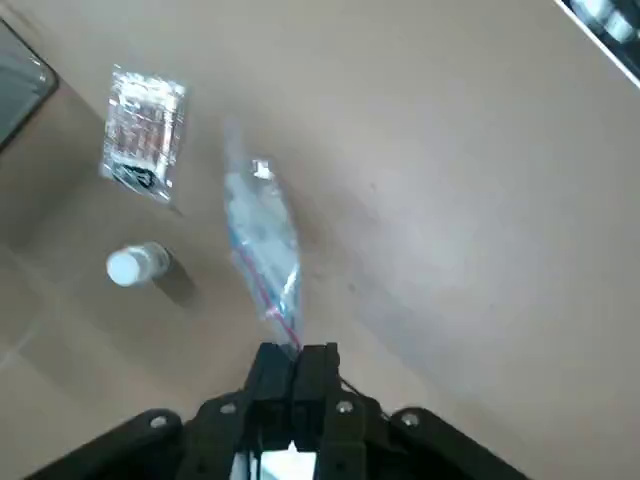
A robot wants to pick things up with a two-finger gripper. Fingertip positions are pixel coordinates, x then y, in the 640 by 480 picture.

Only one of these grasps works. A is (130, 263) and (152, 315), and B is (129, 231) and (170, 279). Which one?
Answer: B

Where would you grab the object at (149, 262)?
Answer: [[131, 236], [150, 290]]

